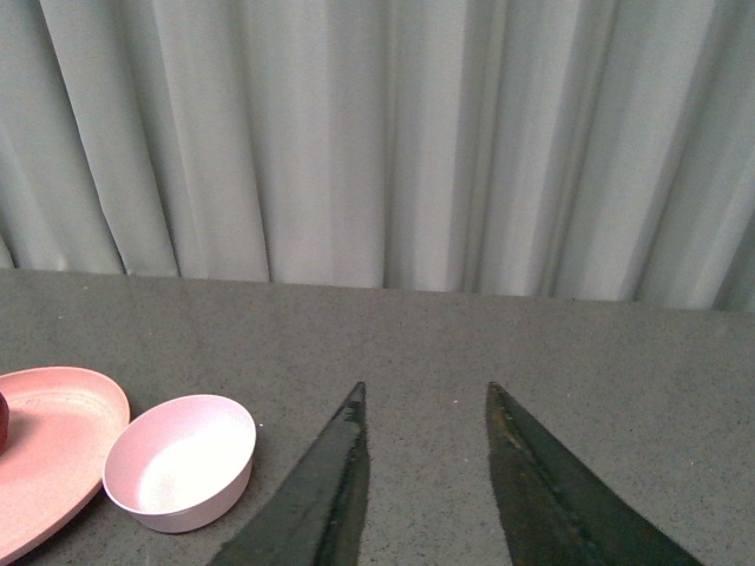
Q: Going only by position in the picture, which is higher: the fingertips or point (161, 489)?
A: the fingertips
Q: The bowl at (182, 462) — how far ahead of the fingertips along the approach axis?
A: about 21.5 cm
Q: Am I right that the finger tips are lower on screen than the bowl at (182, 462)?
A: no
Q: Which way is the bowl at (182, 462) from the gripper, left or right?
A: left
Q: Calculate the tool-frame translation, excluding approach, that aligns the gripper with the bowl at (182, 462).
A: left by 18.9 cm; down by 28.4 cm
